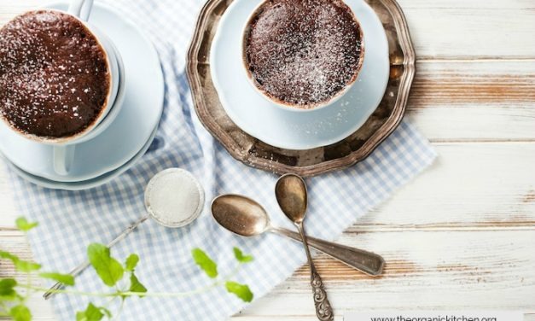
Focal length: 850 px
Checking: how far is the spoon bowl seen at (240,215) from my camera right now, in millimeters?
roughly 645 mm
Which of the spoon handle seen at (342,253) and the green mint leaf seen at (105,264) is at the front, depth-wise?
the green mint leaf
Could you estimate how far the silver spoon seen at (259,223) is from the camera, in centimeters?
roughly 64.8 cm
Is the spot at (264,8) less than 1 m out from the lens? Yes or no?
yes
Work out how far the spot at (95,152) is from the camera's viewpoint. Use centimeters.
roughly 61.5 cm
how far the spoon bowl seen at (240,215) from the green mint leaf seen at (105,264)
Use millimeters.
roughly 139 mm
